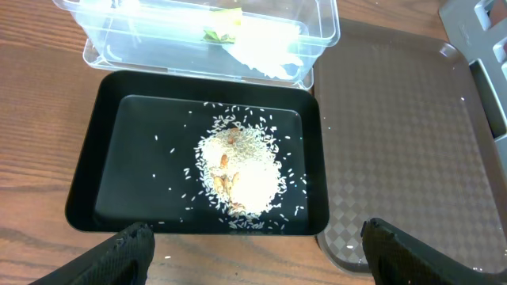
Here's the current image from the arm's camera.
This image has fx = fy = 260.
Input: check: width of the black tray at 129,170 < 0.1 metres? Format: JSON
Output: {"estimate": false}
Input: How far does the black tray at 129,170 lie from the point of view of this shot? Report lengths in metres. Format: JSON
Output: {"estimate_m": 0.304}
Input: What is the longest dimension of the black tray at 129,170? Report lengths in metres. Format: JSON
Output: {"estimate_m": 0.275}
